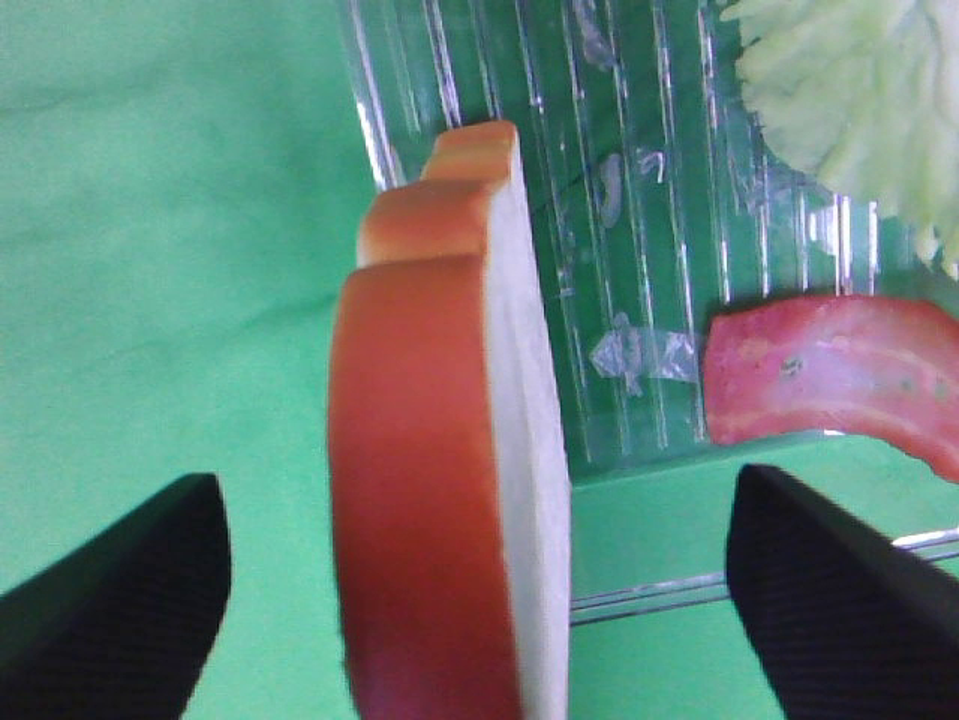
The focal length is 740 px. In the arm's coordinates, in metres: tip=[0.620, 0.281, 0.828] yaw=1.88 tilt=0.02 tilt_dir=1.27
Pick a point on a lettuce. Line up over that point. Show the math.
Lettuce: pixel (850, 81)
Spot straight below the gripper: (465, 313)
Offset right in the image ≈ 0.092 m
Offset up in the image ≈ 0.065 m
Image right, in the arm's axes = (cos(yaw), sin(yaw)) = (cos(1.88), sin(1.88)) = (-0.304, 0.953)
Image up, in the arm's axes = (-sin(yaw), cos(yaw)) = (-0.953, -0.304)
Move = offset right · image right + offset up · image up = 0.092 · (-0.304, 0.953) + 0.065 · (-0.953, -0.304) = (-0.090, 0.068) m
Target = tip + move = (0.620, 0.281) + (-0.090, 0.068) = (0.530, 0.349) m
Length of the move = √((-0.090)² + 0.068²) = 0.113 m
Lined up before moving (within 0.02 m)? 0.113 ≥ 0.02, so no
